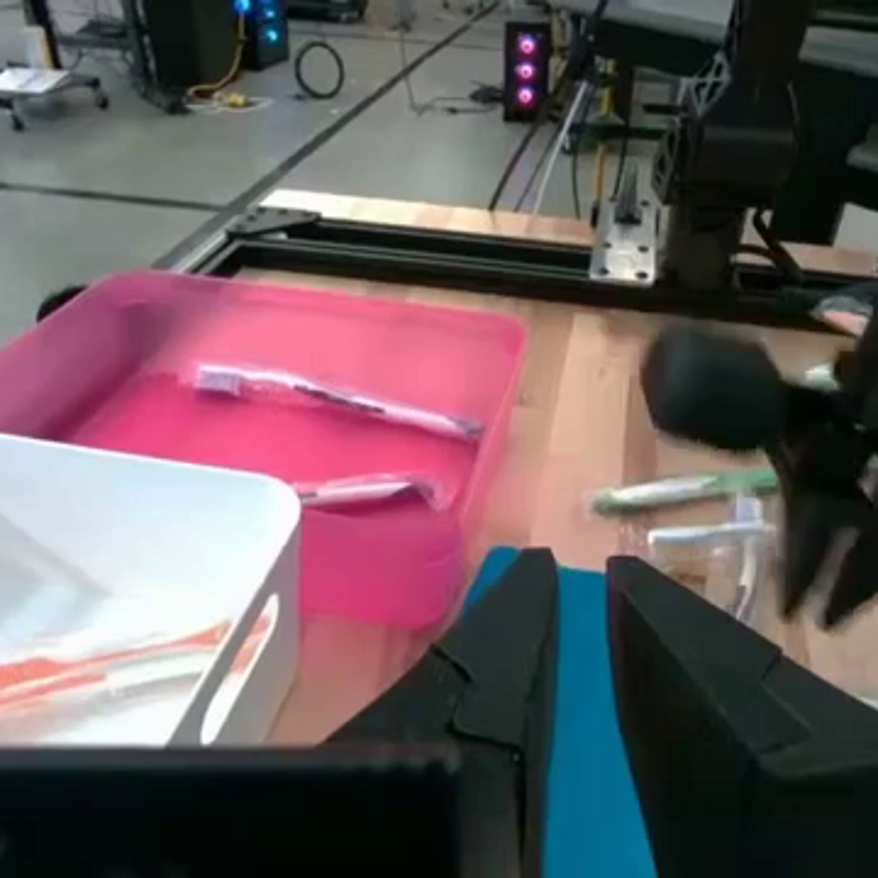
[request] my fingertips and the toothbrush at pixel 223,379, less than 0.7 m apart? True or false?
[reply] True.
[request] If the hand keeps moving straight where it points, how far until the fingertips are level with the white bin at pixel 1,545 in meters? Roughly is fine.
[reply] In the gripper's forward direction, the gap from the tips to the white bin at pixel 1,545 measures 0.21 m.
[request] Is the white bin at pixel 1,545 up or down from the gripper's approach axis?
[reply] In the tool frame, the vertical direction toward the white bin at pixel 1,545 is down.
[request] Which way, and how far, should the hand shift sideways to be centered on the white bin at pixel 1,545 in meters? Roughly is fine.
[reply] The lateral shift required before the jaws line up with the white bin at pixel 1,545 is 0.23 m to the left.
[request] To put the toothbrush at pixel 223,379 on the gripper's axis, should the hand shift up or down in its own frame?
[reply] To aim directly at the toothbrush at pixel 223,379, the end effector must shift, in its own frame, down.
